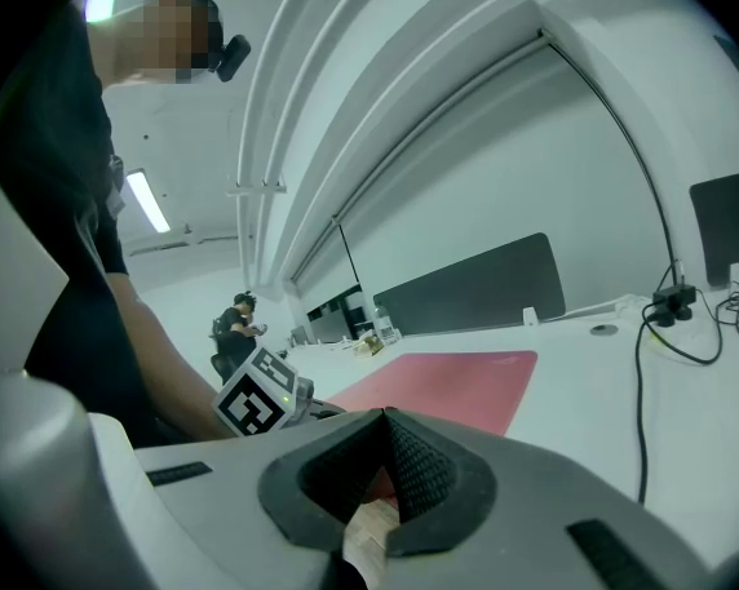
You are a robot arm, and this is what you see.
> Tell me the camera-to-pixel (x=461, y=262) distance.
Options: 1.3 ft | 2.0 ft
2.0 ft
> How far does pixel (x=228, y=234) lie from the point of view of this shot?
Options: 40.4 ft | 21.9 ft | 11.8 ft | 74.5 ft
11.8 ft
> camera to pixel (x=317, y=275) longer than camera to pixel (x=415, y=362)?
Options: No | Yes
Yes
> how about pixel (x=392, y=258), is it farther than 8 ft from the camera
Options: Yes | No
No
